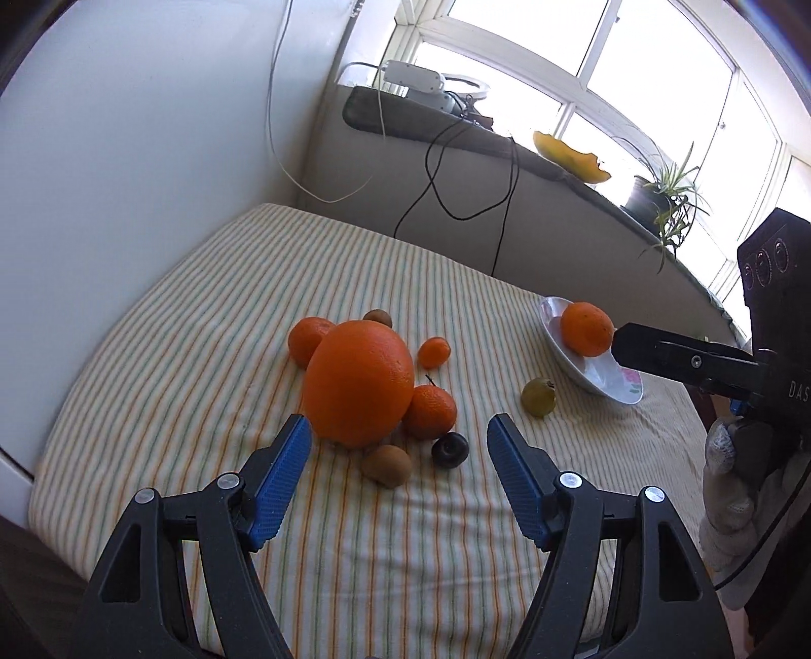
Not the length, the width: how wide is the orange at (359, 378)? 59 mm
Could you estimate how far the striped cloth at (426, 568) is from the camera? 136 mm
